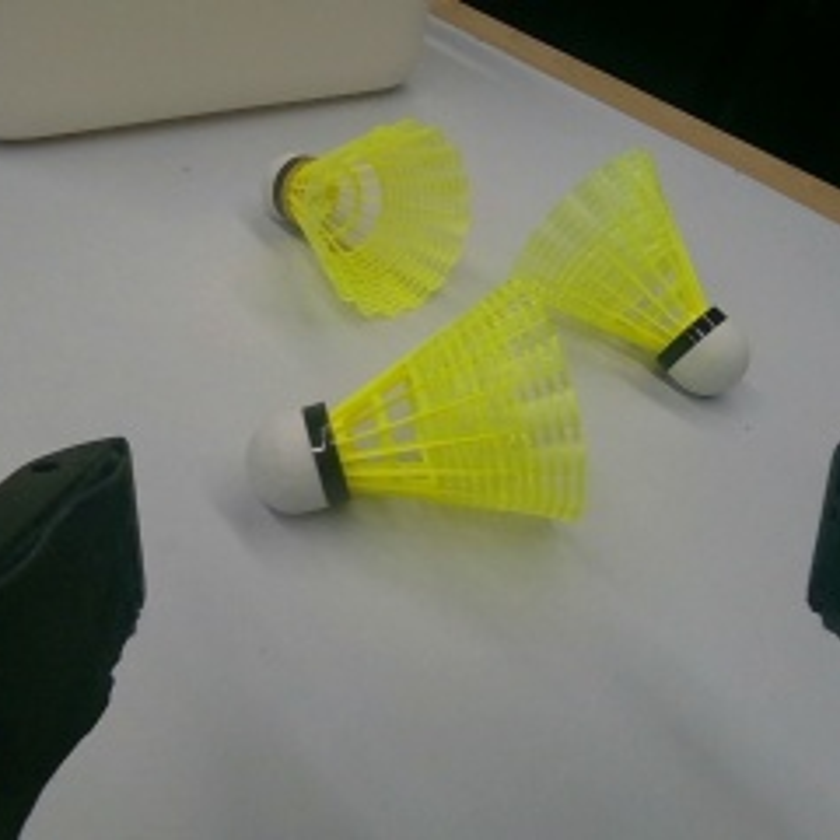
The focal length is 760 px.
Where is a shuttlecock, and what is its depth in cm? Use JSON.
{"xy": [369, 197], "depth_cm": 27.4}
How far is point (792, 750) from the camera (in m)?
0.174
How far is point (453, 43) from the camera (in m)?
0.488
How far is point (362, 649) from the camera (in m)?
0.177
